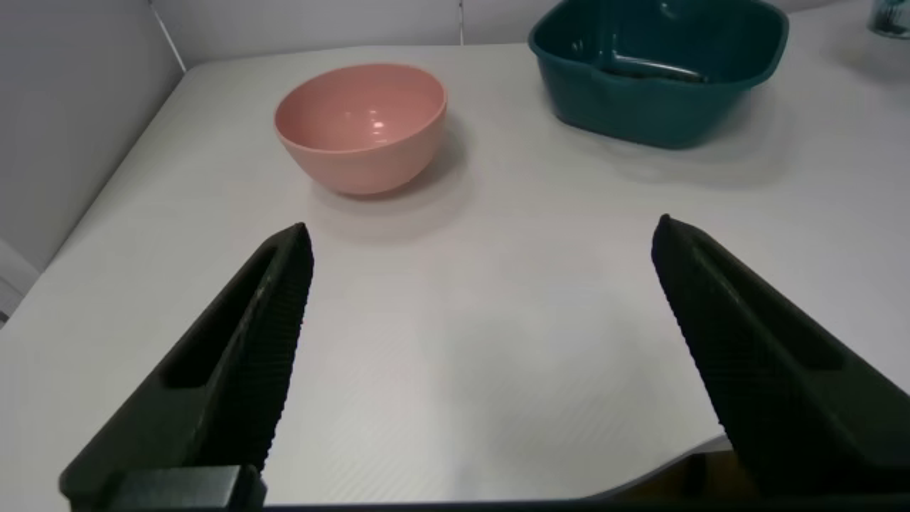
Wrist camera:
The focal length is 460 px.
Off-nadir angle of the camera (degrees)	43 deg
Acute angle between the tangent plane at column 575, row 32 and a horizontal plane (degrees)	77 deg
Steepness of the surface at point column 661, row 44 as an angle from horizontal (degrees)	81 deg
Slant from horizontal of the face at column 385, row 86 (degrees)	71 deg
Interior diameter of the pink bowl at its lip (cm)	14.8 cm
